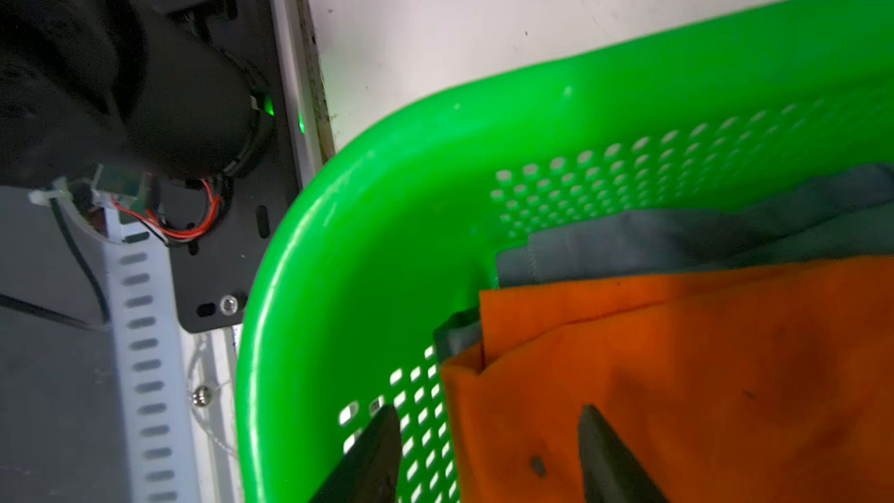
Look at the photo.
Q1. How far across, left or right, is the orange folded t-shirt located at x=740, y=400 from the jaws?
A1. I'd say 93 mm right.

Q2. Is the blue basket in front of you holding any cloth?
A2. The basket is green, not blue, and it does have cloth in it.

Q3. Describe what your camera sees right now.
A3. A basket with holes in its sides fills much of the view, holding an orange cloth and some dark grey cloth, on or beside a pale surface. Two dark gripper fingertips reach in from the bottom edge. On the left there is some machinery with a black cylindrical part, red and black wires and a slotted metal strip.

